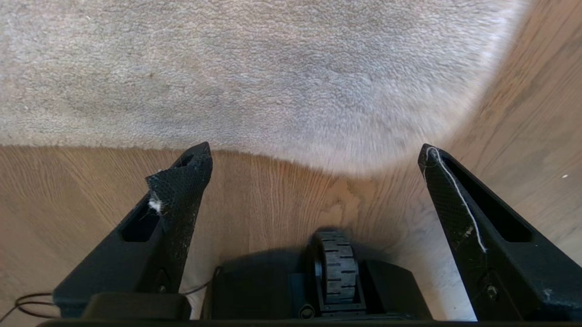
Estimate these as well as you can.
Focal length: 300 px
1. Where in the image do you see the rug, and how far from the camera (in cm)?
<272, 77>, 34.1 cm
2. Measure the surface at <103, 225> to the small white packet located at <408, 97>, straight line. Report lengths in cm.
No small white packet in view, so I can't say.
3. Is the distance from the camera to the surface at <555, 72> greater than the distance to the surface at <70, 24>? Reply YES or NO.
YES
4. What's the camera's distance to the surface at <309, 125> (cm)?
About 39.3 cm
